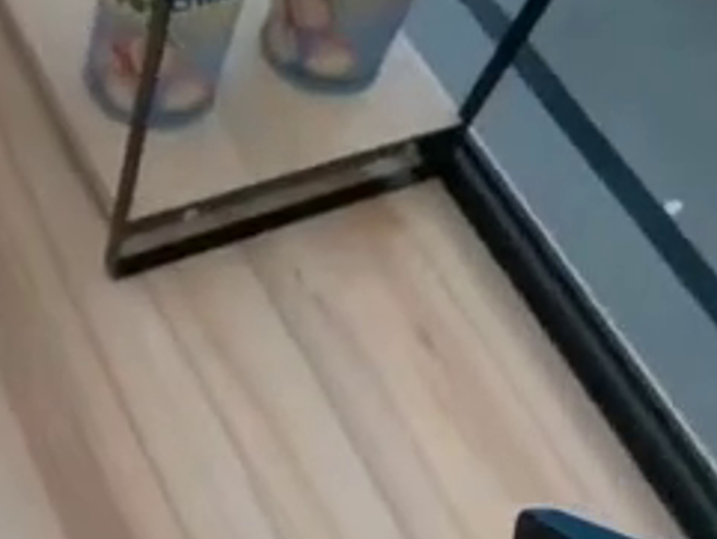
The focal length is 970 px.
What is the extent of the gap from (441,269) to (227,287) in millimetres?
120

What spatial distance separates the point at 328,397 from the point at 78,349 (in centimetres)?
12.4

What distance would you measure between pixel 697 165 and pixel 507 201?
5.023 ft

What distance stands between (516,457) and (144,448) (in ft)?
0.606

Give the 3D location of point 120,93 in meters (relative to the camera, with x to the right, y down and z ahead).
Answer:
(-0.113, -0.084, 0.457)

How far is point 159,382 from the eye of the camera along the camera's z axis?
45.1 centimetres

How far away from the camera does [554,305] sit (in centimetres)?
54.2

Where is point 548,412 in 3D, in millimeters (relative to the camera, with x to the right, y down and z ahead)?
(92, 73, 520)

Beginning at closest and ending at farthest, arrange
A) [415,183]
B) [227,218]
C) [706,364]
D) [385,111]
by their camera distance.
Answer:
[227,218], [385,111], [415,183], [706,364]

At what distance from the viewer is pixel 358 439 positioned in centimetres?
47.2

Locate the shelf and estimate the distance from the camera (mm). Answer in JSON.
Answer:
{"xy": [364, 165], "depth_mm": 521}

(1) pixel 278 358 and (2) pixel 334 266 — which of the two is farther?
(2) pixel 334 266

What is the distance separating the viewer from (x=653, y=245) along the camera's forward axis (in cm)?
184.8

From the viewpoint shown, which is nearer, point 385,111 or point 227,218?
point 227,218

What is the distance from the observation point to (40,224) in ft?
1.563

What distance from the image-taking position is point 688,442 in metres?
0.524

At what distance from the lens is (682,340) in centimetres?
175.3

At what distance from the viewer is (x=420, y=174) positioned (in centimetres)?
57.3
